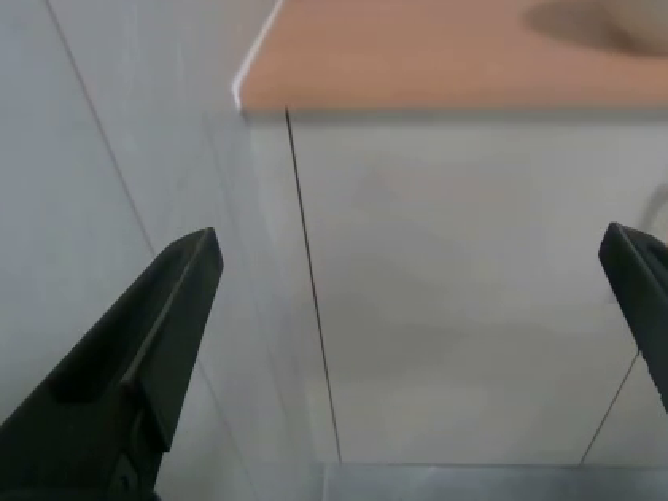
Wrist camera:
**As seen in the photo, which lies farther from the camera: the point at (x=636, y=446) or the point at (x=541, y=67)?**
the point at (x=636, y=446)

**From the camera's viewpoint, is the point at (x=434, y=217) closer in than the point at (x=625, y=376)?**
yep

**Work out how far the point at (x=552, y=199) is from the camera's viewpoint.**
approx. 44.9 centimeters

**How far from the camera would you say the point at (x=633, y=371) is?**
approx. 62.3 centimeters

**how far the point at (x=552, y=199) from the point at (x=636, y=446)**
approx. 53.3 centimeters

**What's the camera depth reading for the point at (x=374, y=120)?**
approx. 40.5 centimeters

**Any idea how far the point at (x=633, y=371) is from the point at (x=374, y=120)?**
approx. 48.3 centimeters

